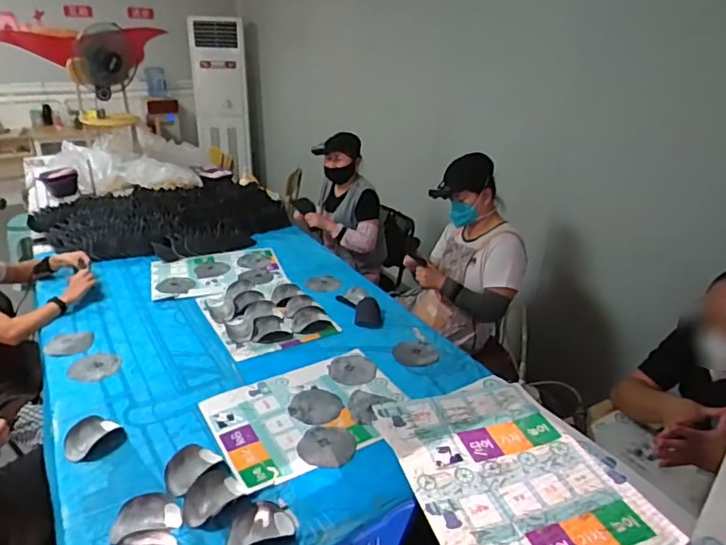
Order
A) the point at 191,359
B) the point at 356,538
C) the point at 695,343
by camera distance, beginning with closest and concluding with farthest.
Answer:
the point at 356,538, the point at 695,343, the point at 191,359

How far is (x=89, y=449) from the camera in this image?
134.1 centimetres

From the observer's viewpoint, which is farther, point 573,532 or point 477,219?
point 477,219

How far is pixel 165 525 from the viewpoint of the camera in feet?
3.79

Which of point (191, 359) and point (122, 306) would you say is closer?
point (191, 359)

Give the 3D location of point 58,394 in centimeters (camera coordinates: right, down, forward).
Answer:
(-88.4, 35.3, 154.1)

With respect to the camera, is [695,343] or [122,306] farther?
[122,306]

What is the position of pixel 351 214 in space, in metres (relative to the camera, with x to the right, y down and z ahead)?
(-0.055, -0.292, 2.655)

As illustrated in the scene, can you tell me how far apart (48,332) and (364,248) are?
140.7 cm

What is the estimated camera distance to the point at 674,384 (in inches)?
59.50

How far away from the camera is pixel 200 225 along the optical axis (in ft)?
8.13

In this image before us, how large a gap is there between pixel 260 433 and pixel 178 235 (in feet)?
4.33

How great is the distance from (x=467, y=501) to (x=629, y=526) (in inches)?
12.29

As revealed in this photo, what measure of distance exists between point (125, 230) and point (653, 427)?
2208 mm

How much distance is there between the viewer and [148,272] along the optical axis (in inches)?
90.89

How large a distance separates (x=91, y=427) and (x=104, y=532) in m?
0.34

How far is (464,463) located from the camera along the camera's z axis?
1129 millimetres

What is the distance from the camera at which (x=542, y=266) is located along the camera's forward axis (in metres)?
2.51

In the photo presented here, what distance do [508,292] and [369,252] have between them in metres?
0.81

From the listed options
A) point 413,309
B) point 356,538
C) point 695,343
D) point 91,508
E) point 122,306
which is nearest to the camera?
point 356,538

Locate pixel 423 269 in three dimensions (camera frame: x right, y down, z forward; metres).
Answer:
(0.247, -0.014, 2.163)

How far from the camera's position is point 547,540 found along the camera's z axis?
0.98 meters

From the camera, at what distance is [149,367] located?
168.9 cm
